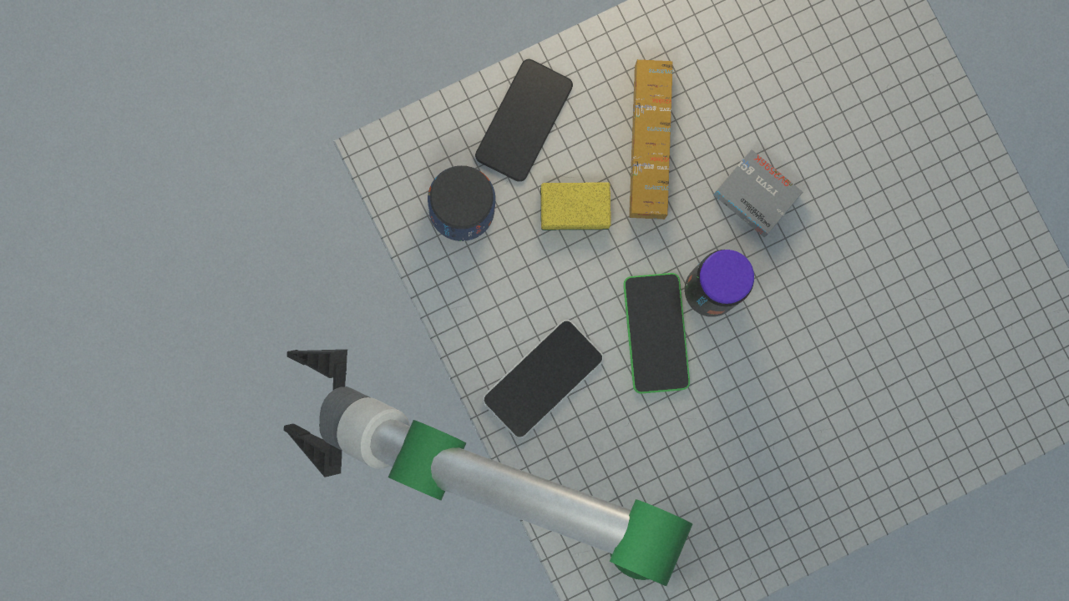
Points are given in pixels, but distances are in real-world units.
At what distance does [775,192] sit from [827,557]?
46.7 cm

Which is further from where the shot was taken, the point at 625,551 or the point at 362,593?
the point at 362,593

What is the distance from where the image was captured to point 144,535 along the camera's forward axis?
10.201ft

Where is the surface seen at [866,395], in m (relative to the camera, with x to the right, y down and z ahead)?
(0.424, 0.121, 2.305)

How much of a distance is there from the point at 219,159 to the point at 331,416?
1.27m

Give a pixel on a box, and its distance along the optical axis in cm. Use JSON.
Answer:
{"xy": [651, 139], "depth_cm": 229.4}

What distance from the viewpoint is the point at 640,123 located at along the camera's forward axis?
2296mm

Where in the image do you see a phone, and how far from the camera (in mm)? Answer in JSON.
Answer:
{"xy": [656, 333], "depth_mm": 2295}

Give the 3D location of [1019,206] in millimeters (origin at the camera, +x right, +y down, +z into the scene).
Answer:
(628, -122, 2340)

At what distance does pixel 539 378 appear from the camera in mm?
2283

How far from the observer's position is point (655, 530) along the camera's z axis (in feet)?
5.84

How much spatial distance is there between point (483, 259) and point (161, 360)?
1.03m

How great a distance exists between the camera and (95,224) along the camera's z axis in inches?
124.60

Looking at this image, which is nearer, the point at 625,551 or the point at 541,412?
the point at 625,551

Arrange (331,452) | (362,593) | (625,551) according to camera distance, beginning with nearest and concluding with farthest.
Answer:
(625,551) < (331,452) < (362,593)

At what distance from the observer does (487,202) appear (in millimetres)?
2213

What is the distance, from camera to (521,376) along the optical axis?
7.488 feet

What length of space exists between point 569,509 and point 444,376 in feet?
4.41

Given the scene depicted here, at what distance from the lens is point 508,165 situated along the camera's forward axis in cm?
231.1
